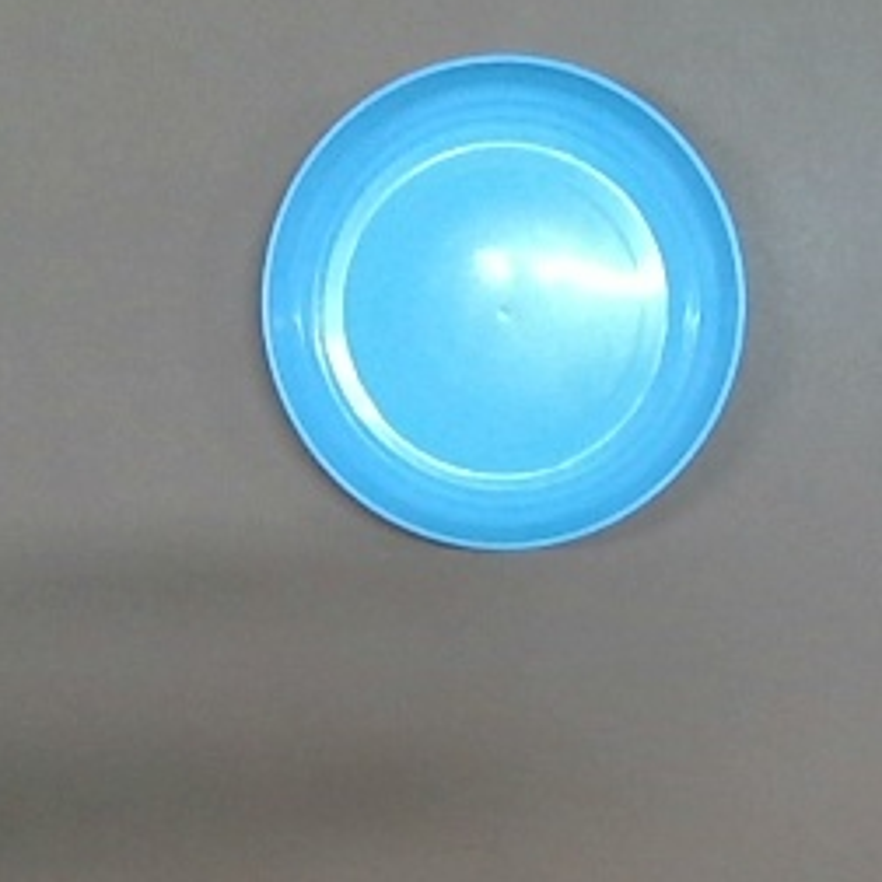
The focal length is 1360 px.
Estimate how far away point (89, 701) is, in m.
0.61
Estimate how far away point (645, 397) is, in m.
0.58
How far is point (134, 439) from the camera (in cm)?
58.8
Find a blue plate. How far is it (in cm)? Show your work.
Position in the image: (505, 260)
Endpoints: (504, 57), (504, 547)
Size in the image = 547 - 57 = 490 px
Physical size ≈ 19.7 cm
Depth = focal length · physical size / size in the image = 1360 · 19.7 / 490 = 54.7 cm
